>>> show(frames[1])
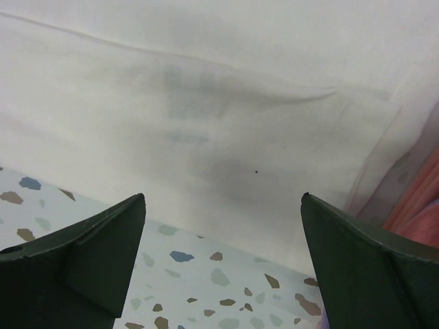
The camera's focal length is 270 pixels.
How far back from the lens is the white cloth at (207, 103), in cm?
17 centimetres

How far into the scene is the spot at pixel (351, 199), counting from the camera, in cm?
18 centimetres

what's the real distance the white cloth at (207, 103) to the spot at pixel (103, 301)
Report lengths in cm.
12 centimetres

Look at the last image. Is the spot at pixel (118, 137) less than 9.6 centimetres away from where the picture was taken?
no

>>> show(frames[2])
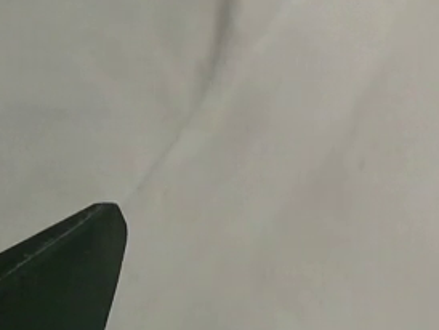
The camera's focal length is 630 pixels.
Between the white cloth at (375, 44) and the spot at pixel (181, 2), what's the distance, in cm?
12 centimetres

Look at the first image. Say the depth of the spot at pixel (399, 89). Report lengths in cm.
15 centimetres

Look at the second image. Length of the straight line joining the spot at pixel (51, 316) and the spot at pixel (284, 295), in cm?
23 centimetres

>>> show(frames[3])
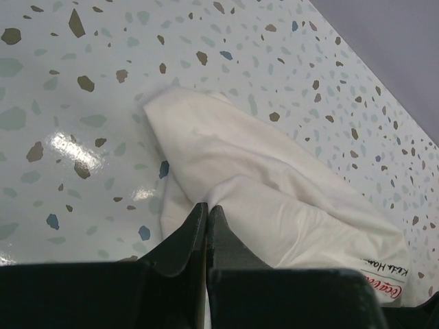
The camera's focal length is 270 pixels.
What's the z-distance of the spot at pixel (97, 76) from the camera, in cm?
29 centimetres

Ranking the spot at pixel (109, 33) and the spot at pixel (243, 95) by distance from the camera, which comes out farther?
the spot at pixel (243, 95)

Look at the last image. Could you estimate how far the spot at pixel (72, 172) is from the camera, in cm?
26 centimetres

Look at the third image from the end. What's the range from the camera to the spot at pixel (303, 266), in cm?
21 centimetres

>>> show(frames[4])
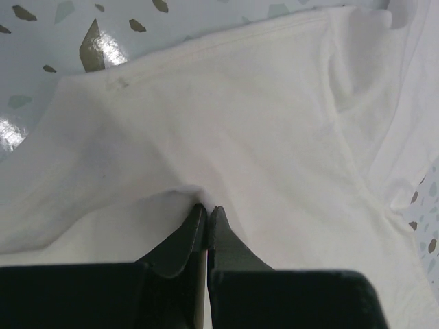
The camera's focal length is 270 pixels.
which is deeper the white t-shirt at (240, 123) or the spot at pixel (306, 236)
the spot at pixel (306, 236)

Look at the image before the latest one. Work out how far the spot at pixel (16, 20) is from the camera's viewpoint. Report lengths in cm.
26 centimetres

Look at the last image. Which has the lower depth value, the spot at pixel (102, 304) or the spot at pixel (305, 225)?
the spot at pixel (102, 304)

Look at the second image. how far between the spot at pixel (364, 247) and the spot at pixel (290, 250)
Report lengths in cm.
5 centimetres

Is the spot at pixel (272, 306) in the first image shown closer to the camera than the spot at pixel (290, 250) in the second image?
yes

